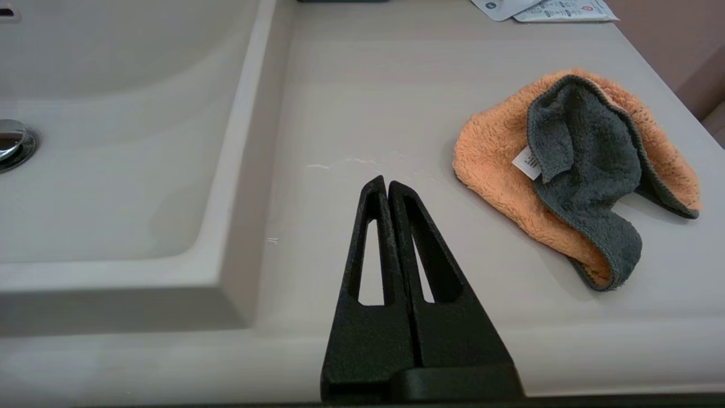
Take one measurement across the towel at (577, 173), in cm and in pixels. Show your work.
Actual size ~ 12.2 cm
Edge pixels: (528, 234), (638, 100)
Size in the image = sqrt((638 - 528)**2 + (234 - 100)**2) = 173 px
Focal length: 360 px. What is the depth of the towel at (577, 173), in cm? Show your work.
Distance from the camera = focal length * actual size / size in the image = 360 * 12.2 / 173 = 25.4 cm
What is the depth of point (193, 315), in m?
0.199
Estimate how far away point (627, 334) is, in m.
0.208
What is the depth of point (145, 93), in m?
0.387
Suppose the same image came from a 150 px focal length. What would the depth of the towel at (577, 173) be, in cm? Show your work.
Distance from the camera = focal length * actual size / size in the image = 150 * 12.2 / 173 = 10.6 cm
